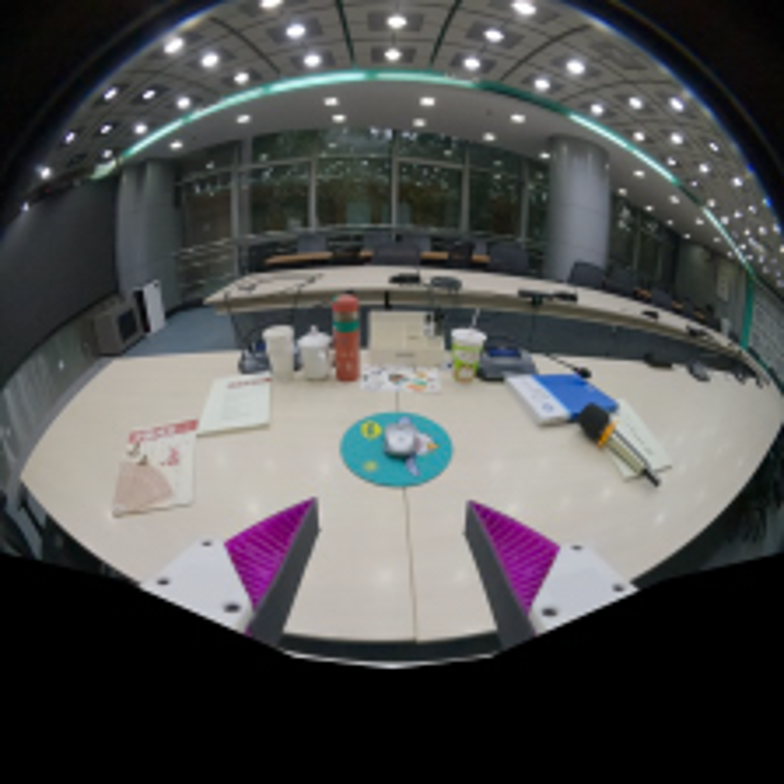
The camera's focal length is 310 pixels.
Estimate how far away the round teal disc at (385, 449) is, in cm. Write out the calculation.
Physical span ≈ 21.3 cm
Opposite edges: (341, 449), (449, 449)
Apparent span = 449 - 341 = 108 px
Distance from the camera = focal length * physical span / apparent span = 310 * 21.3 / 108 = 61.1 cm
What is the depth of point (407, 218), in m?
4.81
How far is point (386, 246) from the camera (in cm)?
284.5
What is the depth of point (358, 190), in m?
4.40
